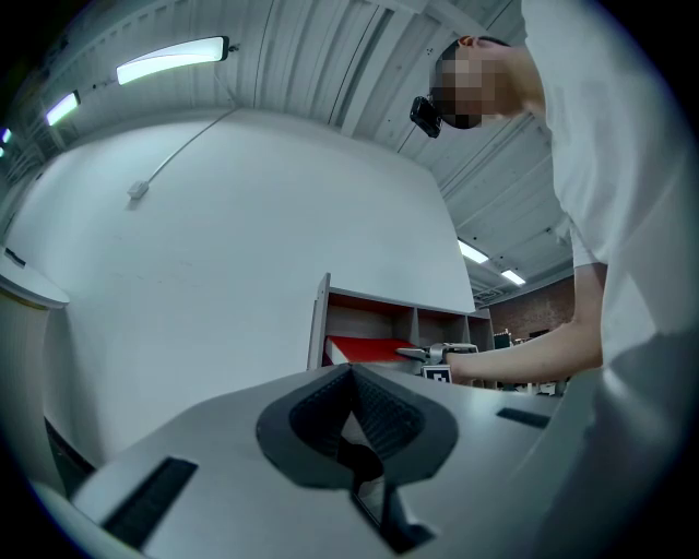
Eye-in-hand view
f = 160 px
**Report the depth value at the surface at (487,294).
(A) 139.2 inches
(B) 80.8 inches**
(A)

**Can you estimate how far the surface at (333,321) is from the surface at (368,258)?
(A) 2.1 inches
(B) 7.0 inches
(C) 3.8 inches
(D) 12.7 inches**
(D)

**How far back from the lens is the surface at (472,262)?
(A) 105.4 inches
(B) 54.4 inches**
(A)

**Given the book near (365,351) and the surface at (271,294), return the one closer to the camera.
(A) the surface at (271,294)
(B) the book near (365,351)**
(B)

